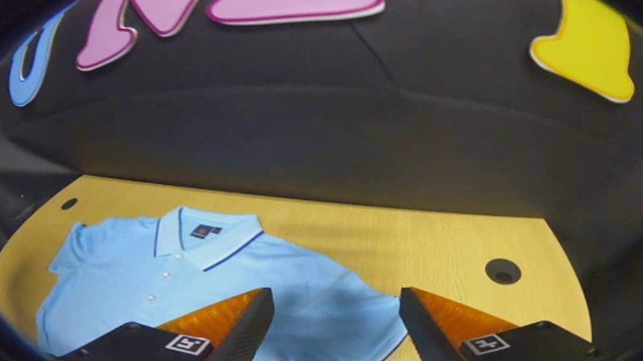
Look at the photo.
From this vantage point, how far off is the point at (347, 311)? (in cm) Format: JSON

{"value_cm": 21.7}

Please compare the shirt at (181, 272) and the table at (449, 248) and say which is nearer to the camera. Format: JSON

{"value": "shirt"}

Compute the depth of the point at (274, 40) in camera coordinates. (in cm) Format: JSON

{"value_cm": 19.7}

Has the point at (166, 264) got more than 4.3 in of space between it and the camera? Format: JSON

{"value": true}

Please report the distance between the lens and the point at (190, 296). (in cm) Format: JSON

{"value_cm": 22.1}

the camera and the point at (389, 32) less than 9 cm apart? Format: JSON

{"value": false}

